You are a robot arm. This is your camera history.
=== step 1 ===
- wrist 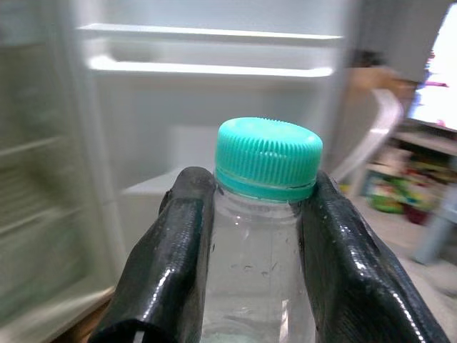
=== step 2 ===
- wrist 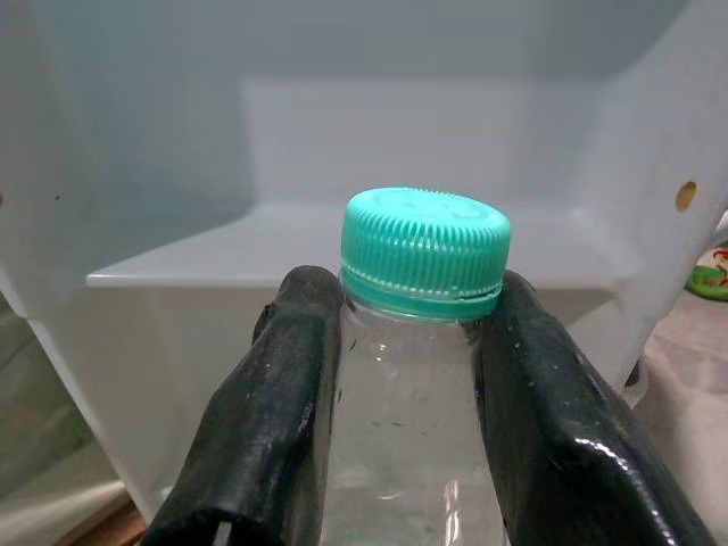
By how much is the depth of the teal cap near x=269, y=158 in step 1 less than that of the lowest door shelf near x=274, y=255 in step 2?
180 millimeters
